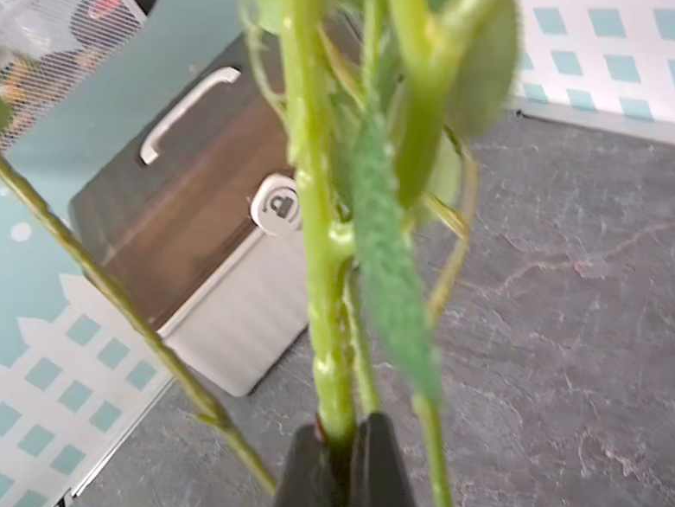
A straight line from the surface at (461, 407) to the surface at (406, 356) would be 42.9 cm long.
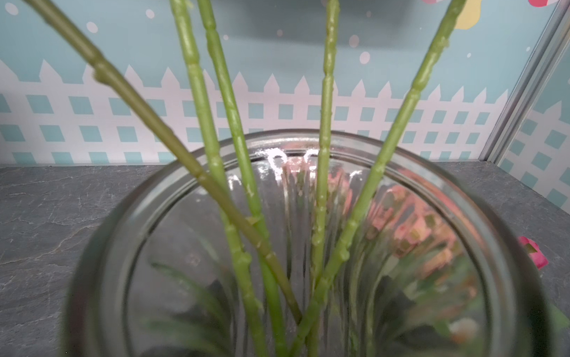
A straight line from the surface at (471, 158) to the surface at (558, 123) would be 17.3 cm long.
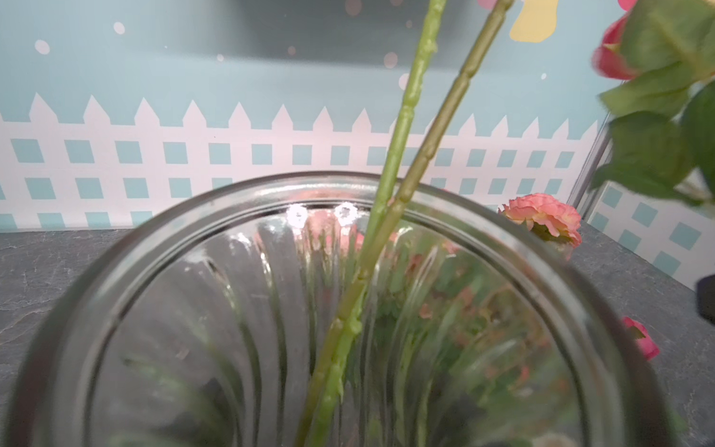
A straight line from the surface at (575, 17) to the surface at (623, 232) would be 35.6 cm long.
